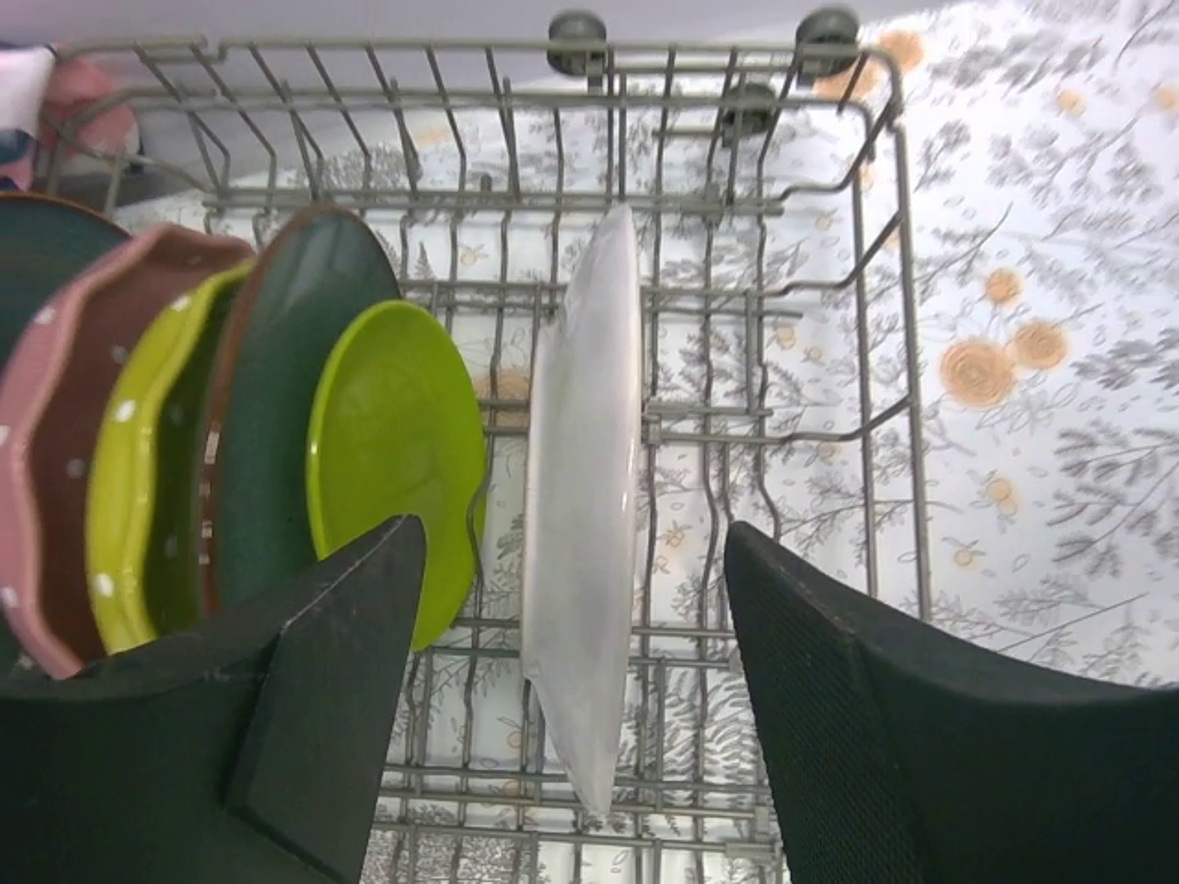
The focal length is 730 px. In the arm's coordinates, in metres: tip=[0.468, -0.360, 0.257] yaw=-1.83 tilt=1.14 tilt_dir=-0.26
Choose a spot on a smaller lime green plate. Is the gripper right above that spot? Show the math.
Smaller lime green plate: pixel (395, 433)
Going straight down, the gripper lands at: (568, 557)
Error right in the image ≈ -0.075 m
Error up in the image ≈ 0.065 m
Image right, in the arm's axes = (cos(yaw), sin(yaw)) = (cos(-1.83), sin(-1.83)) = (-0.256, -0.967)
Image up, in the arm's axes = (-sin(yaw), cos(yaw)) = (0.967, -0.256)
Move = error right × image right + error up × image up = -0.075 × (-0.256, -0.967) + 0.065 × (0.967, -0.256) = (0.082, 0.056) m
New position = tip + move = (0.468, -0.360) + (0.082, 0.056) = (0.550, -0.304) m
Distance to move = √(0.082² + 0.056²) = 0.099 m
Lined up (within 0.02 m)? 0.099 ≥ 0.02, so no
